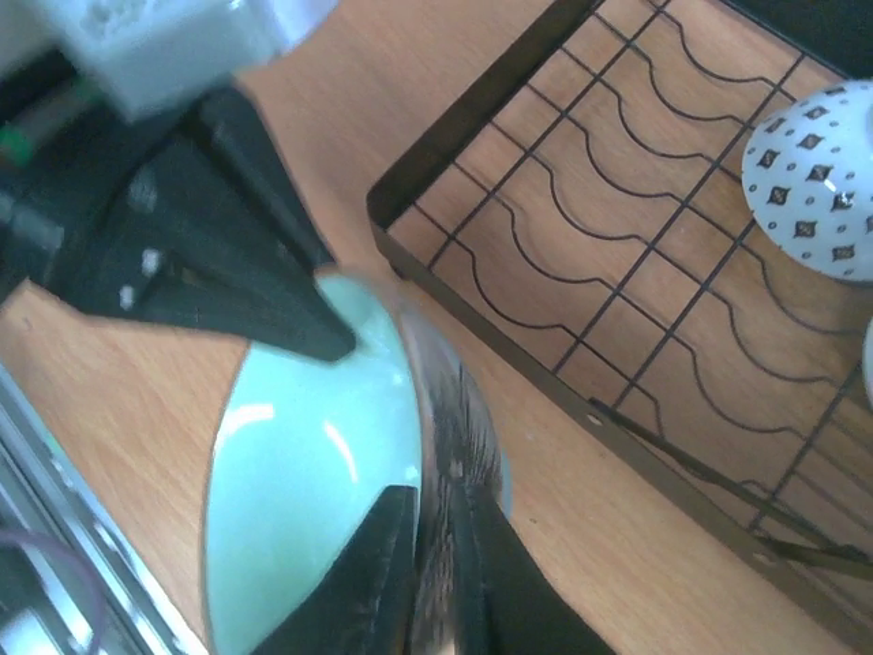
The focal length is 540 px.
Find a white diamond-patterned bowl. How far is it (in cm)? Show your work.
Pixel: (808, 157)
Edges: (807, 97), (807, 266)
Size in pixels = 266 - 97 = 169 px
True size ≈ 9.2 cm
Depth = focal length * true size / size in pixels = 540 * 9.2 / 169 = 29.4 cm
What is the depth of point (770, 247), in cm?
33.0
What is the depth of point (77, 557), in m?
0.286
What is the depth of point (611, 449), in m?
0.276
